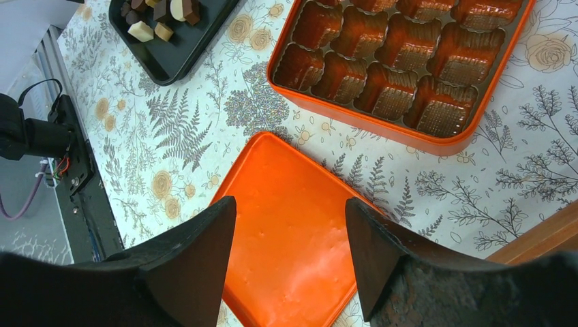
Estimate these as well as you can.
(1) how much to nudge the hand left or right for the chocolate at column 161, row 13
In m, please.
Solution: Close to 0.191m left.
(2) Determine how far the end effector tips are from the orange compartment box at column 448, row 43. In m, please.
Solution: About 0.202m from the orange compartment box at column 448, row 43.
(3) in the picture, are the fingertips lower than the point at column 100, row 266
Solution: No.
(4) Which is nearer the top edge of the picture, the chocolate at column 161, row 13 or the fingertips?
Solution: The chocolate at column 161, row 13 is nearer the top of the picture than the fingertips.
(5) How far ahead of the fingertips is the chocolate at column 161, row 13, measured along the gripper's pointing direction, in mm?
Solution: About 367mm, forward only.
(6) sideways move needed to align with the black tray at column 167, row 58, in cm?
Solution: Estimate: 18.7cm left.
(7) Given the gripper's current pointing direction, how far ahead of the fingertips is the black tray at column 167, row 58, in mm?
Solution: 326mm in the pointing direction.
